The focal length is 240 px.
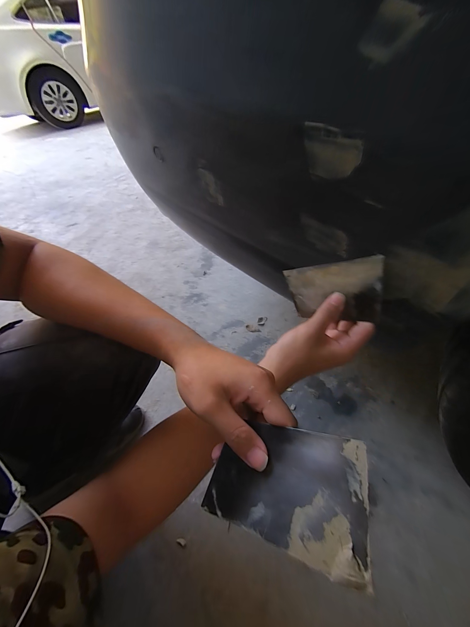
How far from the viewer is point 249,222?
314 mm

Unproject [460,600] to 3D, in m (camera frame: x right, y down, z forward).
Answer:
(0.356, 0.453, 0.379)

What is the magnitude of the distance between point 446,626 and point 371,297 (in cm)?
53.1

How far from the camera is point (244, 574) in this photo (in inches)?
16.24

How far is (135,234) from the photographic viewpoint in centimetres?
121.8

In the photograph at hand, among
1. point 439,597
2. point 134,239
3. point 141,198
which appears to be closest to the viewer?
point 439,597

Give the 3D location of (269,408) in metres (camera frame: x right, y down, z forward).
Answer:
(0.028, 0.076, 0.194)

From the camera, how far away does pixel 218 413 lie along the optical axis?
194mm

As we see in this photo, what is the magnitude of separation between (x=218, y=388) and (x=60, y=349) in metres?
0.20

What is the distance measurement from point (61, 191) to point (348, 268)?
2055 mm

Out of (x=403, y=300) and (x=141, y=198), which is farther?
(x=141, y=198)

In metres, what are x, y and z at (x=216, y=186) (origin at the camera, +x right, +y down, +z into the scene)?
(-0.024, -0.165, 0.311)

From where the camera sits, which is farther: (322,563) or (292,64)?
(292,64)

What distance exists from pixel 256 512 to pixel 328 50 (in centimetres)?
33.4

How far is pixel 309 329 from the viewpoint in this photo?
0.919 feet

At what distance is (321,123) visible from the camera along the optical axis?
0.19 m

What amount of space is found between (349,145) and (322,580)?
25.18 inches

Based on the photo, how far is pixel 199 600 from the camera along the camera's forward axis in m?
0.40

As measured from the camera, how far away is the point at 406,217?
0.637ft

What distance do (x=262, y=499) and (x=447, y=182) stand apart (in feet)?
0.87

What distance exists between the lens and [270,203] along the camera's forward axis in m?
0.27

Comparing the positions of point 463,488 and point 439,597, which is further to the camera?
point 463,488

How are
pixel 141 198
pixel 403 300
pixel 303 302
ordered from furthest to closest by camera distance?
pixel 141 198 → pixel 303 302 → pixel 403 300
